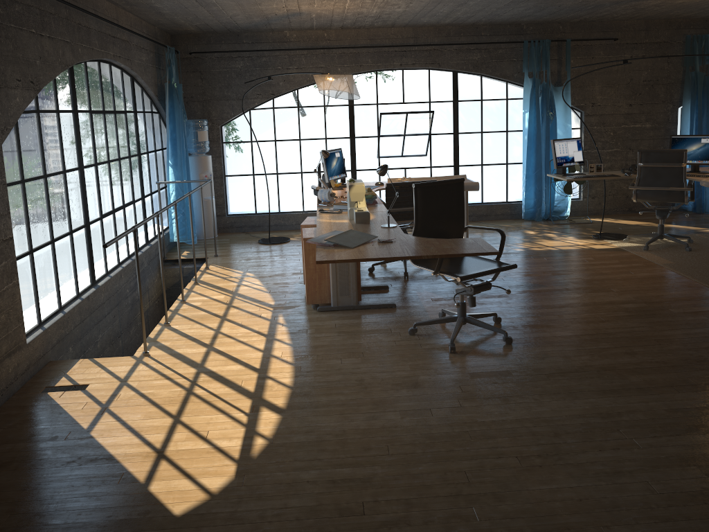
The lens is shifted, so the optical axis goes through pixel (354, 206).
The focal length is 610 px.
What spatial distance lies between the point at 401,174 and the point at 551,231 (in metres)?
12.0

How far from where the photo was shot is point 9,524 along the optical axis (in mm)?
2305

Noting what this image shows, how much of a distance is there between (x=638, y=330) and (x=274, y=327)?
2457 millimetres

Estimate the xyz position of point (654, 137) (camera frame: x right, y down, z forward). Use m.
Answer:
(3.97, -0.91, 8.08)

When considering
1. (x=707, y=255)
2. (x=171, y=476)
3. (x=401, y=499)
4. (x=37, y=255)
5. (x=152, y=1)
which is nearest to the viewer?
(x=401, y=499)

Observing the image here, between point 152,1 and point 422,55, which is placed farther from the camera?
point 422,55

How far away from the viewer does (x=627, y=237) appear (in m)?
6.50

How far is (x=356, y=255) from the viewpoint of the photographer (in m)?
3.23

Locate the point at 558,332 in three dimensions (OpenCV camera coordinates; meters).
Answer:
(1.34, 0.83, 4.03)

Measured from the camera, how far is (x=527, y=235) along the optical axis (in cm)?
710

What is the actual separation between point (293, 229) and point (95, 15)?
158 inches

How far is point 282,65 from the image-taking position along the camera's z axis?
766cm

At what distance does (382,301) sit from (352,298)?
306mm

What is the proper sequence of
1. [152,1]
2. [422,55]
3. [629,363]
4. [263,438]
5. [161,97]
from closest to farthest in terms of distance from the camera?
[263,438] < [629,363] < [152,1] < [161,97] < [422,55]

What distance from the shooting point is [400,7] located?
20.2 feet

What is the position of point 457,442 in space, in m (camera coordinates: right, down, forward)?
(0.46, 1.06, 2.75)

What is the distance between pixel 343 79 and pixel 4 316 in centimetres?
356

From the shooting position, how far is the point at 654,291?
190 inches

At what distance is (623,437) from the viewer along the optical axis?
2744 millimetres

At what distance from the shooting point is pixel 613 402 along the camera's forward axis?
10.1 ft

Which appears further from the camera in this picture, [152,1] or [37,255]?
[37,255]

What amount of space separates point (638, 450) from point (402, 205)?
314cm

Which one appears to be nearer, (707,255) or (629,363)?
(629,363)
